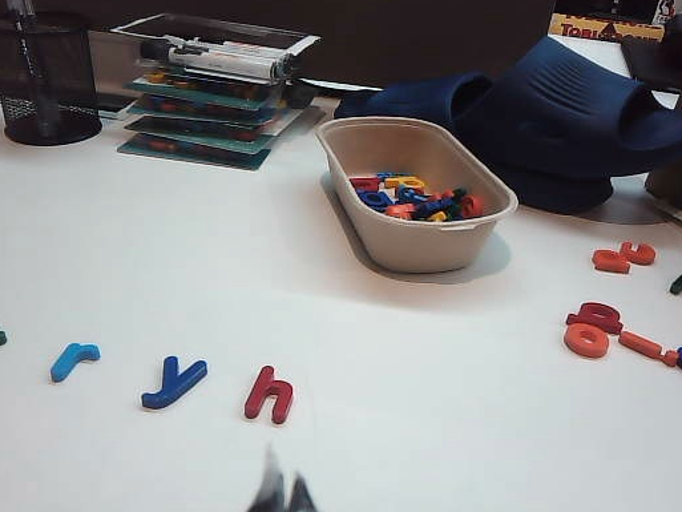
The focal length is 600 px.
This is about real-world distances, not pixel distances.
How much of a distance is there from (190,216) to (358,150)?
6.19 inches

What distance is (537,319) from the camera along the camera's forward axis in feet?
1.223

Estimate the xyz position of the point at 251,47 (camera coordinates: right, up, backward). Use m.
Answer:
(-0.088, 0.207, -0.601)

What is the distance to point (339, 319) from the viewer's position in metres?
0.359

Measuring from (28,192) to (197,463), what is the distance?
0.301 meters

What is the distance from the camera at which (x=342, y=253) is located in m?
0.422

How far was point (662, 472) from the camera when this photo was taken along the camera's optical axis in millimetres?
279

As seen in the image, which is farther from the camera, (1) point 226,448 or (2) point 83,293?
(2) point 83,293

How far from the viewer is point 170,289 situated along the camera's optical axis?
0.373 metres

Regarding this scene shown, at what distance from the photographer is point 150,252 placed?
406mm

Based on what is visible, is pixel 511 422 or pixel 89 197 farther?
pixel 89 197

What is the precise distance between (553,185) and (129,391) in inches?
14.08

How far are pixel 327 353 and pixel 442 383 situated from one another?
0.064m

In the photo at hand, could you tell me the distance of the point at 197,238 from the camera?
0.426 meters

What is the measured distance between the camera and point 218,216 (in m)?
0.454

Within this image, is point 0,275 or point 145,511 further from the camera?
point 0,275

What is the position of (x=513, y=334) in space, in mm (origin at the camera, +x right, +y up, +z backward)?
(103, -47, -359)

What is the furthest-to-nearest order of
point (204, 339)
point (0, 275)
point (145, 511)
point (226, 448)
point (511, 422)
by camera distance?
point (0, 275)
point (204, 339)
point (511, 422)
point (226, 448)
point (145, 511)

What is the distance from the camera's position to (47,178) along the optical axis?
0.486 metres

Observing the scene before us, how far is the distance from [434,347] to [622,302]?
0.142 m

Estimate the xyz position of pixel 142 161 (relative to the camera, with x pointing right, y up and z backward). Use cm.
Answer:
(-17.3, 8.2, -52.9)

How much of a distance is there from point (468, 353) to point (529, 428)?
5.7 cm

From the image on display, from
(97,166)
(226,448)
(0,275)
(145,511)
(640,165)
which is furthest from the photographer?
(97,166)
